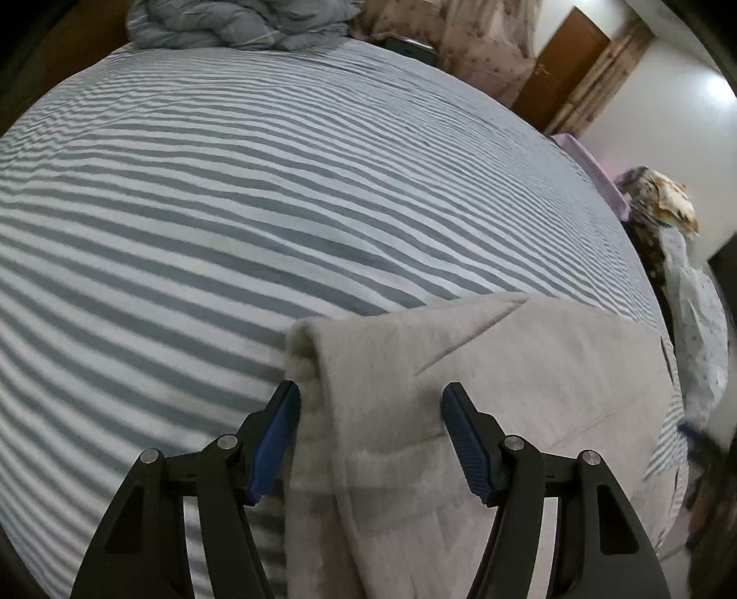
Query: In terms of distance to the camera, which is greater: the surface at (249, 421) or the surface at (452, 273)?
Result: the surface at (452, 273)
Query: Find out if the surface at (444, 205) is farther than 5 in from the camera
Result: yes
Query: Tell me the distance from the camera to the surface at (168, 244). I need it in inches.
Result: approx. 5.2 in
Query: Figure out whether the surface at (396, 211) or the surface at (176, 278) is nearer the camera.
Result: the surface at (176, 278)
Query: How far does the camera sit from the surface at (346, 256), in inches?
Result: approx. 6.8 in
Query: Between the surface at (444, 205) and the surface at (452, 273), what's the distance, in inches?
Result: approx. 3.2 in
